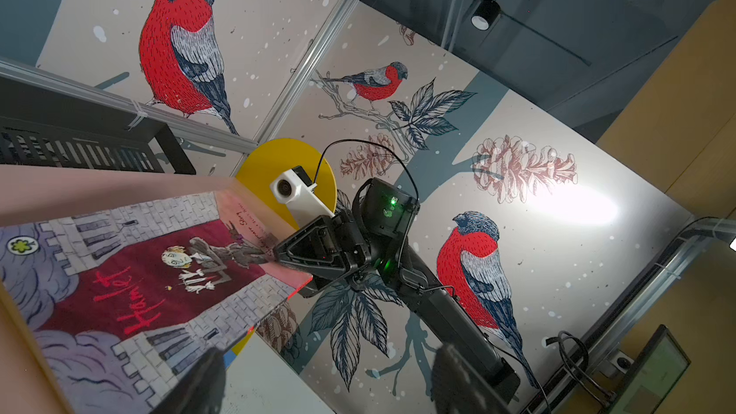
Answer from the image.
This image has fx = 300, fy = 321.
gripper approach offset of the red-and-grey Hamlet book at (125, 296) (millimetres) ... 89
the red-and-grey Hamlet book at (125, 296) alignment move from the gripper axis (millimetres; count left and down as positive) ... [135, 64]
